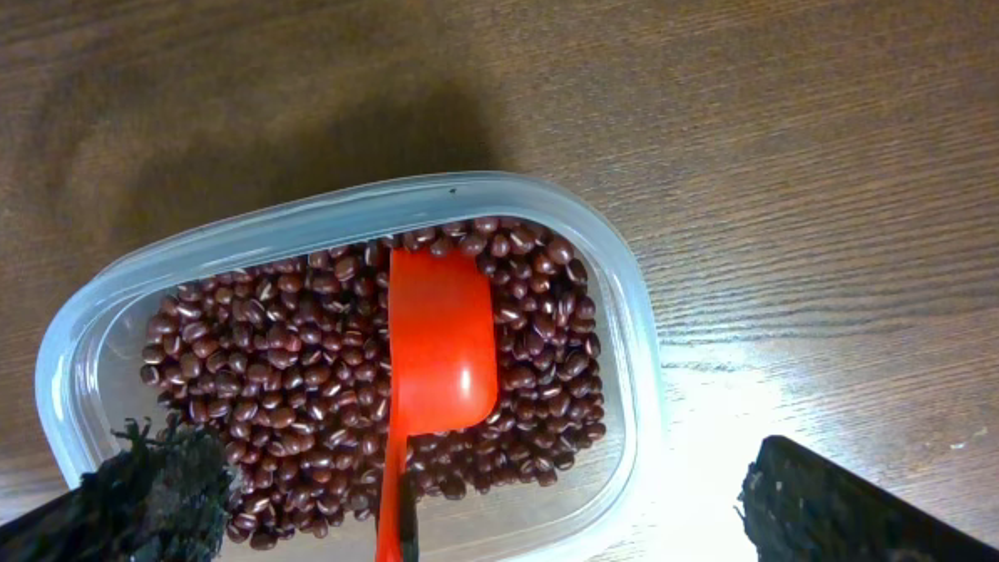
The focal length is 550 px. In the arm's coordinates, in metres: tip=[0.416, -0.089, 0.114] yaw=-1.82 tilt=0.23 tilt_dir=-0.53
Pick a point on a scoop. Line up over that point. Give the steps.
Scoop: at (442, 350)
Going straight down, the gripper lands at: (483, 344)
Offset right in the image ≈ -0.011 m
Offset up in the image ≈ -0.001 m
Image right, in the arm's axes = (cos(yaw), sin(yaw)) = (cos(-1.82), sin(-1.82)) = (-0.247, -0.969)
Image up, in the arm's axes = (-sin(yaw), cos(yaw)) = (0.969, -0.247)
Move = offset right * image right + offset up * image up = -0.011 * (-0.247, -0.969) + (-0.001) * (0.969, -0.247) = (0.002, 0.011) m
Goal = tip + move = (0.416, -0.089) + (0.002, 0.011) = (0.418, -0.078) m
Distance to move = sqrt(0.002^2 + 0.011^2) = 0.011 m
Lined up to begin with (within 0.02 m)? 0.011 < 0.02, so yes
